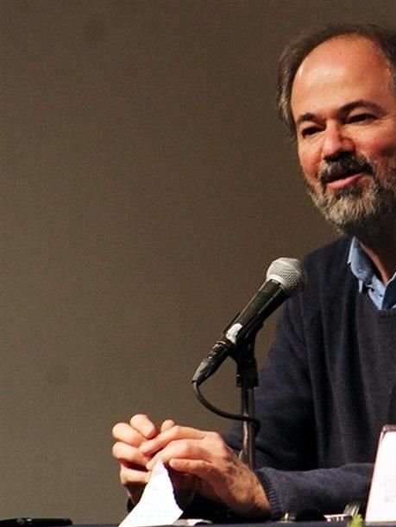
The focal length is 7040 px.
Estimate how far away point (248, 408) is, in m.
9.487
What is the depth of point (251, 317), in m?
9.481
